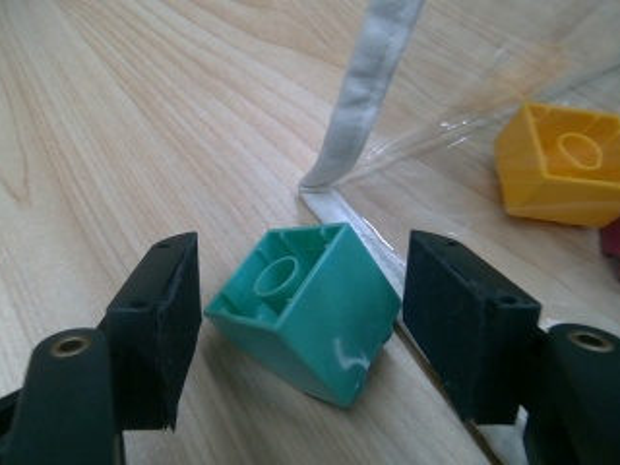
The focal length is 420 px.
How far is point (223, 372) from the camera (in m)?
0.109
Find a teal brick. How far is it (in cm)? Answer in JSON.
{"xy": [307, 310], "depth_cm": 9.0}
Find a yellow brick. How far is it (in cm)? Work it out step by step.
Pixel: (570, 165)
Endpoints: (566, 224), (582, 111)
Span in the image = sqrt((582 - 566)^2 + (224 - 111)^2) = 114 px
True span ≈ 3.6 cm
Depth = focal length * true span / span in the image = 420 * 3.6 / 114 = 13.3 cm
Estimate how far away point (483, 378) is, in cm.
6.9
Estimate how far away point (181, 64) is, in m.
0.172
